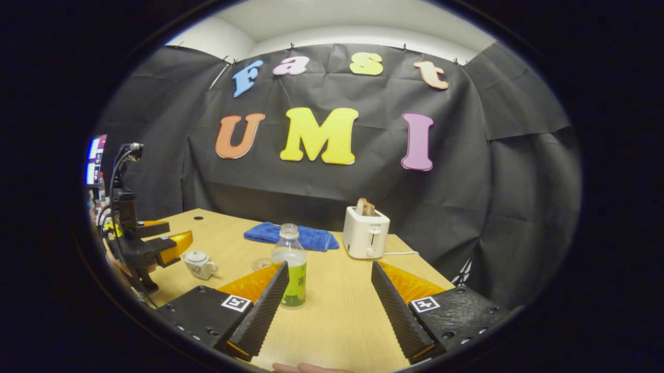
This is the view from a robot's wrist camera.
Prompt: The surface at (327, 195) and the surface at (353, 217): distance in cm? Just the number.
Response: 23.4

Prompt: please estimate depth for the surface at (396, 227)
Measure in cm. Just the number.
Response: 74.6

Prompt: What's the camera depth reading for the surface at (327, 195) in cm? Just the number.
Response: 75.7

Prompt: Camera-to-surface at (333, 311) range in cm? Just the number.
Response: 26.1

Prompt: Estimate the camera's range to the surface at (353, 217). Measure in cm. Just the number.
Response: 55.9

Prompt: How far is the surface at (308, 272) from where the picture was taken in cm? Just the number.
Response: 41.8

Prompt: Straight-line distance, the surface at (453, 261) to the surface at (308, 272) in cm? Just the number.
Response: 73.8

